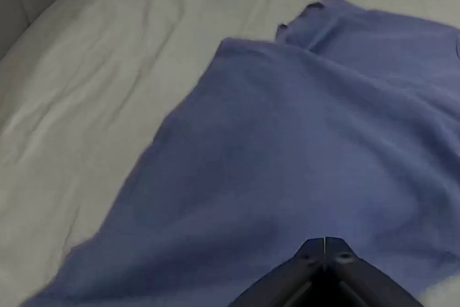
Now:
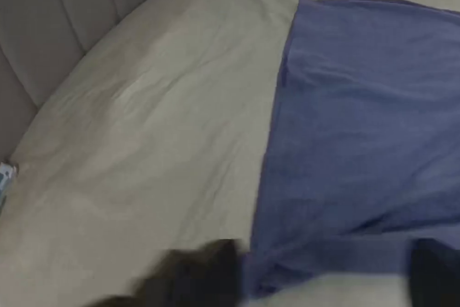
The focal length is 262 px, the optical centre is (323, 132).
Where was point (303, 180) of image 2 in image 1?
[125, 258]
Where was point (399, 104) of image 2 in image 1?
[258, 149]
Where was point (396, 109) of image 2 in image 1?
[251, 157]
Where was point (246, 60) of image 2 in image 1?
[107, 85]
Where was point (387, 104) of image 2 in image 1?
[242, 149]
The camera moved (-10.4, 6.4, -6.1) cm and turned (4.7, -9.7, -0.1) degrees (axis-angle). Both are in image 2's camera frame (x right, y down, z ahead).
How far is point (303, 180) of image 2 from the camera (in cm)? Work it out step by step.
In image 1: (125, 258)
Lens distortion: too large to triangulate
Estimated depth ~ 21.7 cm
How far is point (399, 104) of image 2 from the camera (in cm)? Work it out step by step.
In image 1: (258, 149)
Lens distortion: small
With the camera's turn undone = (258, 149) rotated by (-4.7, 9.7, 0.1) degrees = (303, 170)
Disparity in x = 303 - 399 = -96 px
Pixels from centre = 303 - 323 = -20 px
Depth = (focal length * move right - pixels from centre * move ahead) / disparity = (262 * (-10.4) - (-20) * (-6.1)) / (-96) = (-2724.8 - 122) / (-96) = -2846.8 / (-96) = 29.7 cm
